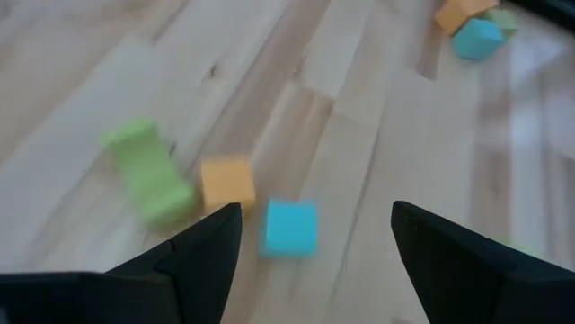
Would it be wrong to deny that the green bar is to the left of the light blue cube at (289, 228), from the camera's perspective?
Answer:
yes
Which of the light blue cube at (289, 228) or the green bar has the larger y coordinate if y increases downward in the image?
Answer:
the light blue cube
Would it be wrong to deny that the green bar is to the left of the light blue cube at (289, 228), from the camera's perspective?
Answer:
yes
